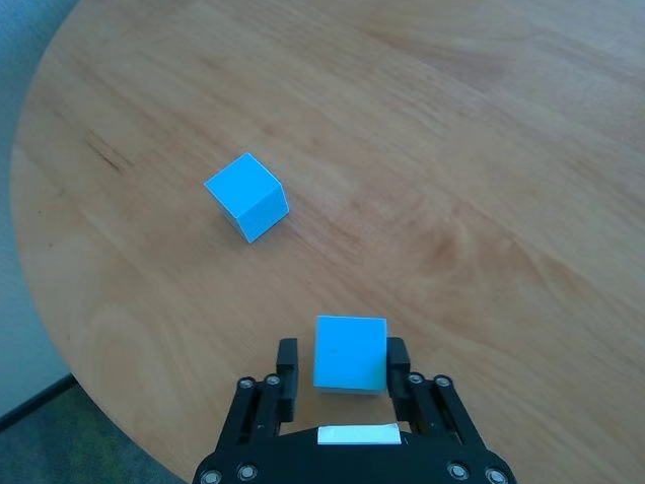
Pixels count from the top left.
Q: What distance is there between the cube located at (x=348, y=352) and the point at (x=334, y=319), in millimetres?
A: 15 millimetres
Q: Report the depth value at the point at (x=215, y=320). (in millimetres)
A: 210 millimetres
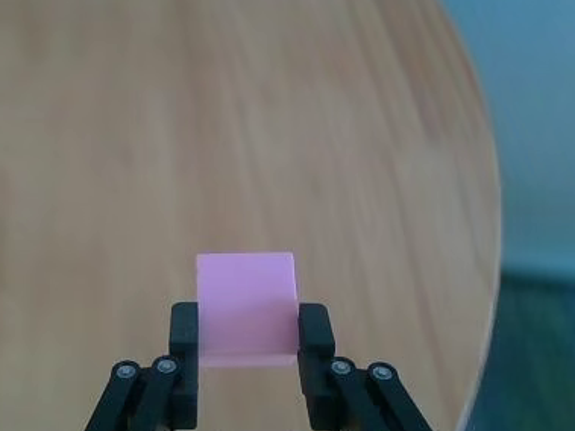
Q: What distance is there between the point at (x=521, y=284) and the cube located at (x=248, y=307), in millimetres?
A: 985 millimetres
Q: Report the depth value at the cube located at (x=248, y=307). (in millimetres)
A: 174 millimetres
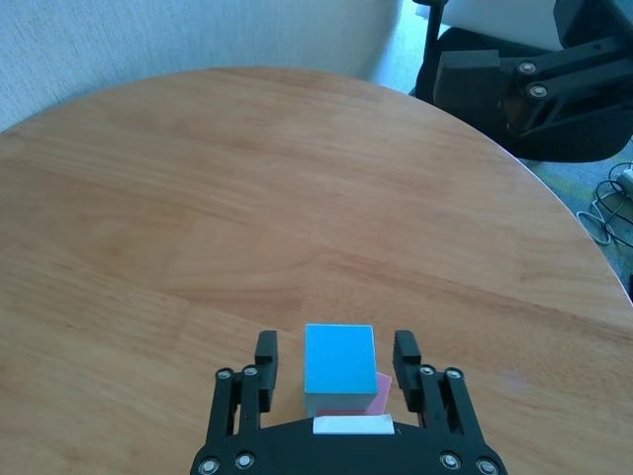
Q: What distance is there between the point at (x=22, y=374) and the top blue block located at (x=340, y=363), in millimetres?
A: 220 millimetres
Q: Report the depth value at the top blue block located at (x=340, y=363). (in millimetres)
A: 154 millimetres
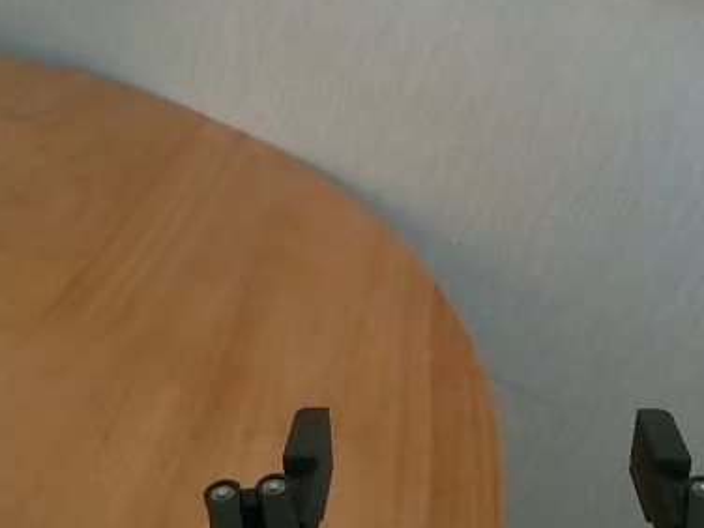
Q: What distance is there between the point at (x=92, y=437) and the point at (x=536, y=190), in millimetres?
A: 349 millimetres
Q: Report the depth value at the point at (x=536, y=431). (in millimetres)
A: 625 millimetres
